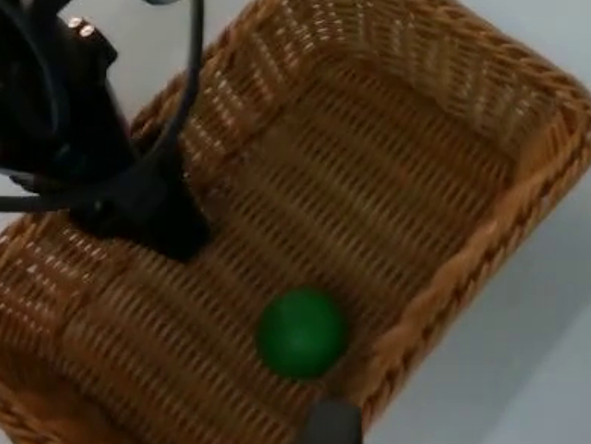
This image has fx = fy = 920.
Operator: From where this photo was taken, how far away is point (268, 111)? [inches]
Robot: Approx. 21.1 inches
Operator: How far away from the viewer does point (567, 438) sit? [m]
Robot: Approx. 0.464 metres
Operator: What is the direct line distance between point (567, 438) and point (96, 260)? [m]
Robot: Approx. 0.260 metres
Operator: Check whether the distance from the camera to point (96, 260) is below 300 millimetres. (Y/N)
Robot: N
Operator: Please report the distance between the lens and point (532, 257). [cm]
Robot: Approx. 50.1 centimetres
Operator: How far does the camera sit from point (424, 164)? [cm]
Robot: Approx. 51.8 centimetres
